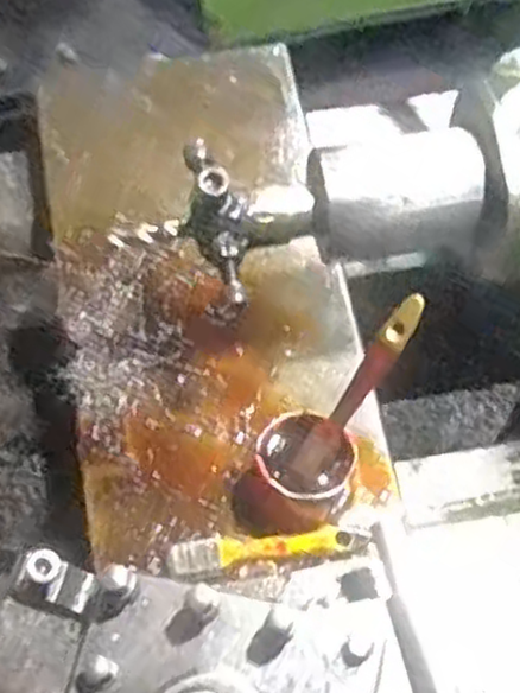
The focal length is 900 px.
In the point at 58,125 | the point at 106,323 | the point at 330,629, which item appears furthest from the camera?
the point at 58,125

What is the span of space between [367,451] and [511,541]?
0.427 ft

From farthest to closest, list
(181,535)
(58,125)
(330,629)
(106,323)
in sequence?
(58,125), (106,323), (181,535), (330,629)

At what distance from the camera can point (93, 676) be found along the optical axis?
0.39m

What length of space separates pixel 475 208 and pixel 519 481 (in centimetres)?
26.4

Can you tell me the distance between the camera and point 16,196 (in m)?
0.78

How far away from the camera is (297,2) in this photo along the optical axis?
1.59 metres

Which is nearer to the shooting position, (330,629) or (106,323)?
(330,629)

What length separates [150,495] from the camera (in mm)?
607

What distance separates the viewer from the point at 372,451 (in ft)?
2.03

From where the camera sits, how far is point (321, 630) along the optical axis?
1.327 feet

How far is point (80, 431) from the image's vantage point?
2.075ft

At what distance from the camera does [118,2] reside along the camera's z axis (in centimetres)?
159.9

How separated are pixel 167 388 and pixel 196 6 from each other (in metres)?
1.11

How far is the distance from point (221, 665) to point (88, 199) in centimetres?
43.8

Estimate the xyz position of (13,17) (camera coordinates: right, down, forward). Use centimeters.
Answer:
(-42.4, -56.0, 167.1)

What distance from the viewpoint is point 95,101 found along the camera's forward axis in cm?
76.3

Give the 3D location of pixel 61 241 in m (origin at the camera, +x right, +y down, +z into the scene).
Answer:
(-0.151, -0.077, 0.708)

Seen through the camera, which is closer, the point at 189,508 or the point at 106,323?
the point at 189,508

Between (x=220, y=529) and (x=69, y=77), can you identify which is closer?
(x=220, y=529)

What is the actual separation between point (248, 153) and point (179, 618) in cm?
45.3

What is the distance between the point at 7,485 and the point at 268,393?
0.851ft

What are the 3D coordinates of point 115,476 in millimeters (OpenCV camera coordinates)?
(-99, 90, 613)
